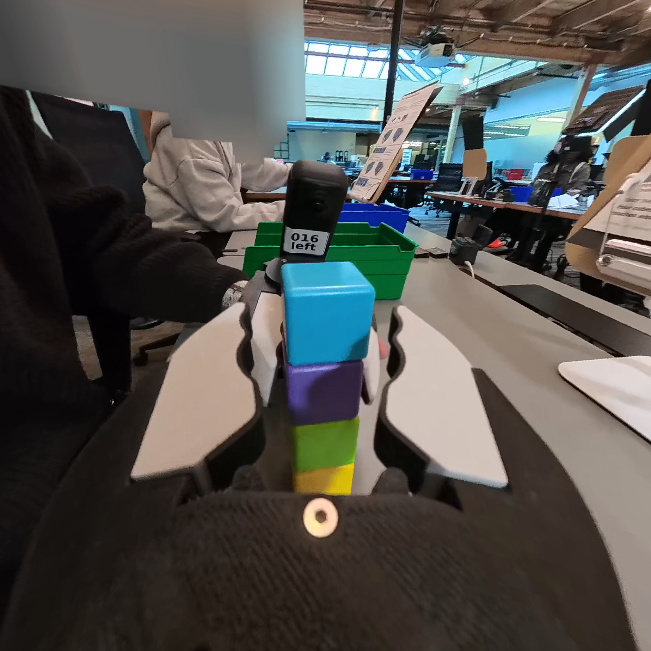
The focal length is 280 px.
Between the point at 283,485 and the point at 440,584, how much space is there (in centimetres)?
20.1

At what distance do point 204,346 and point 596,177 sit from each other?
338.4 cm

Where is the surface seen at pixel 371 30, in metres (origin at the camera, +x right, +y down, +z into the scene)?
(0.770, -4.979, 4.722)

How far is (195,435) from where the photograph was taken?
0.224 feet

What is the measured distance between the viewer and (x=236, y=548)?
0.047 metres

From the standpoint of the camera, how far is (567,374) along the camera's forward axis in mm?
343

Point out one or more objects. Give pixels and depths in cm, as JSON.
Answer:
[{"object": "blue cube", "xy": [326, 312], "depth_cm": 12.2}, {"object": "clipboard stand", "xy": [624, 221], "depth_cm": 27.5}, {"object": "white board", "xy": [613, 389], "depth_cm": 32.1}]

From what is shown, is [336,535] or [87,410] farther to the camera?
[87,410]

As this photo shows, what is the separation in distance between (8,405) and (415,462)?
0.294 meters

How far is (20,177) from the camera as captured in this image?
22.0 centimetres

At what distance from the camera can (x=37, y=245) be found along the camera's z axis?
0.798ft

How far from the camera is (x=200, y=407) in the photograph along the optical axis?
2.96 inches

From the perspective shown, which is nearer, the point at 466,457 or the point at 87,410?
the point at 466,457

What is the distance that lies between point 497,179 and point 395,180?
149.4cm

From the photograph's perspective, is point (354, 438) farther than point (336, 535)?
Yes

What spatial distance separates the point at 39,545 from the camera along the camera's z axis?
0.049 meters

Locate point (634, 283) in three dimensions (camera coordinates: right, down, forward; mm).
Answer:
(280, -38, 261)

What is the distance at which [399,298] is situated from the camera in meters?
0.530
